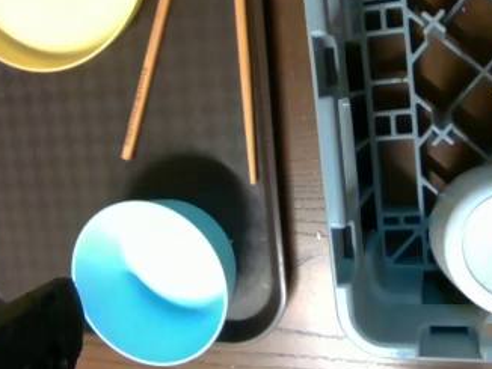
### I need to center on the brown serving tray at 27,127. Shift left or right? Reply in plain English.
Compared with the jaws, the brown serving tray at 27,127 is off to the left.

### Lateral offset, tool tip to the light blue bowl at 156,301? Reply in plain English.
The left/right gap between the gripper fingers and the light blue bowl at 156,301 measures 0.123 metres left.

### Forward gap along the tool axis between gripper tips and the brown serving tray at 27,127? Reply in plain English.
Along the tool axis, the brown serving tray at 27,127 sits beyond the tool tip by 0.290 metres.

### How far ahead of the fingertips, along the gripper's axis, is the light blue bowl at 156,301? Reply in plain English.
Looking down the gripper's axis, the fingertips are behind the light blue bowl at 156,301 by 0.217 metres.

